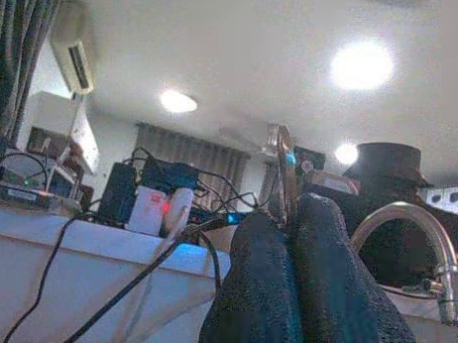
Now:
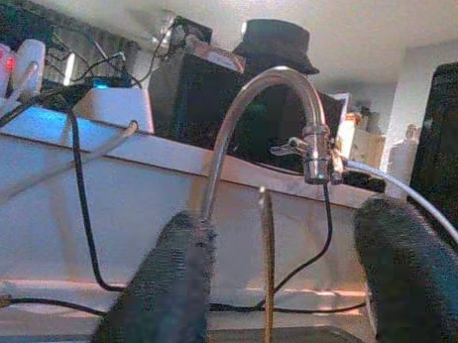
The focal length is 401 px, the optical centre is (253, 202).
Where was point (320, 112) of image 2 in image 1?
[450, 249]
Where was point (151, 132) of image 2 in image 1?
hidden
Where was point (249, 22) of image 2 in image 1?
[359, 146]
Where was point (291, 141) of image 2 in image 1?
[424, 281]
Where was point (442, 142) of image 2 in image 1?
out of view
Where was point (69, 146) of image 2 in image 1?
[211, 276]
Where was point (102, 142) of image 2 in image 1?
hidden
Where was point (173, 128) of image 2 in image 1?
hidden
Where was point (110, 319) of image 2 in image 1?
on the gripper
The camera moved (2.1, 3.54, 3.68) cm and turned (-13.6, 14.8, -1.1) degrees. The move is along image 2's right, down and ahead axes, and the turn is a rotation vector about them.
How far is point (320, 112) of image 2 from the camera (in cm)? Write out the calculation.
Same point in image 1: (450, 249)
Lens distortion: small
Without the rotation = (450, 249) rotated by (13.6, -14.8, 1.1) degrees = (333, 155)
Disparity in y = 155 - 112 = 43 px
Pixels from centre = 155 - 202 = -47 px
Depth = (focal length * move down - pixels from centre * move ahead) / disparity = (401 * 3.54 - (-47) * 3.68) / 43 = (1419.54 - (-172.96)) / 43 = 1592.5 / 43 = 37.0 cm
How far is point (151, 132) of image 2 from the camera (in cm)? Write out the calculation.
Same point in image 1: hidden, so can't triangulate
Depth ~ 46.4 cm
